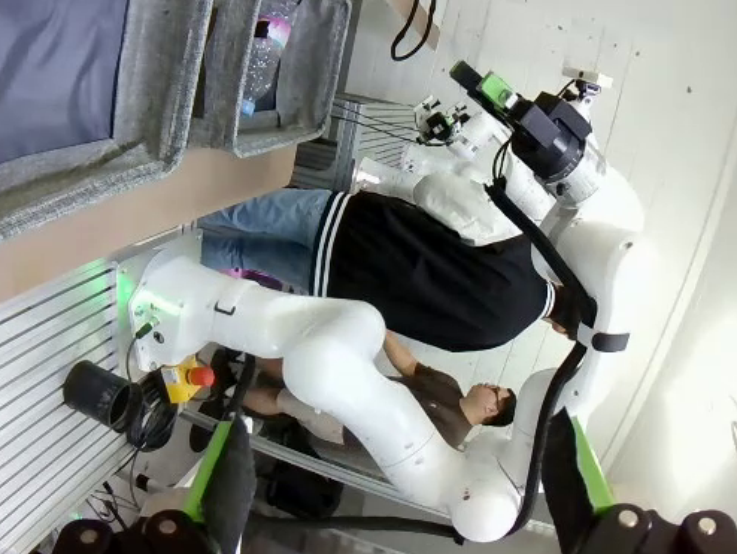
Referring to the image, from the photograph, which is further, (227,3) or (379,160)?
(379,160)

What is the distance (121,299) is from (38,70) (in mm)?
497

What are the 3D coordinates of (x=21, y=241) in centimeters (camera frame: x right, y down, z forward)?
(-31.0, -3.4, 41.5)

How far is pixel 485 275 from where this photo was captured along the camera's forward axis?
1.469 metres

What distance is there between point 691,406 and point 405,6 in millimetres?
2558

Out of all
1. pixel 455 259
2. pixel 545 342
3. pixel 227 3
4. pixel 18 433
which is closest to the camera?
pixel 227 3

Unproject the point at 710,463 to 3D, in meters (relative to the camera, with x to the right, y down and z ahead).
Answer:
(1.694, 0.910, 2.188)

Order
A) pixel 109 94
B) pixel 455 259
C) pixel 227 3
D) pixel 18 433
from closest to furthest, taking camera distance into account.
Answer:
1. pixel 109 94
2. pixel 227 3
3. pixel 18 433
4. pixel 455 259

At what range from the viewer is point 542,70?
3.184 metres

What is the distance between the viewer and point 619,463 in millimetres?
3353

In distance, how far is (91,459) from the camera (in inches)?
32.32

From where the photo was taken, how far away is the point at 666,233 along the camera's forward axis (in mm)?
3164

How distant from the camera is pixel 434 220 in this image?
4.983 ft

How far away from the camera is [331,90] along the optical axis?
2.689 ft

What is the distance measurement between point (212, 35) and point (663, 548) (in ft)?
1.992

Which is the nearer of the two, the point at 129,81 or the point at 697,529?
the point at 697,529

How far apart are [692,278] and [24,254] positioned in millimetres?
3713

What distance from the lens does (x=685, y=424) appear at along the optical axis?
2633 mm

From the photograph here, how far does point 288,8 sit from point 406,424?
24.90 inches

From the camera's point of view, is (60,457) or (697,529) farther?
(60,457)

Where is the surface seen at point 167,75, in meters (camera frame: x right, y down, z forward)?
(-0.198, -0.200, 0.487)

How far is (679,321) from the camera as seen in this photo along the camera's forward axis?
326.0 cm

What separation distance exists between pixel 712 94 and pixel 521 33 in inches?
52.93
